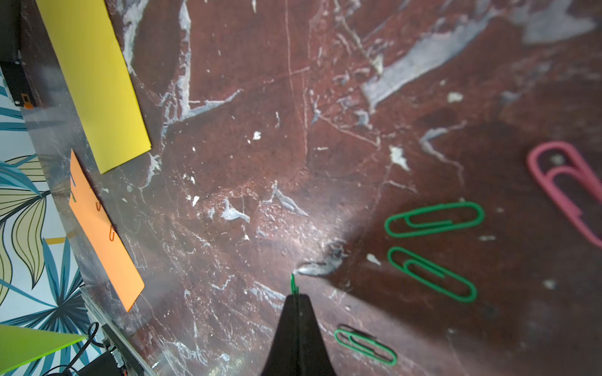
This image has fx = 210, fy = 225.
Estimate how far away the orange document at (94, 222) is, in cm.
32.0
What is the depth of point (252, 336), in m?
0.155
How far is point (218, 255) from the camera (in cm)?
15.4
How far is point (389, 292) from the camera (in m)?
0.088
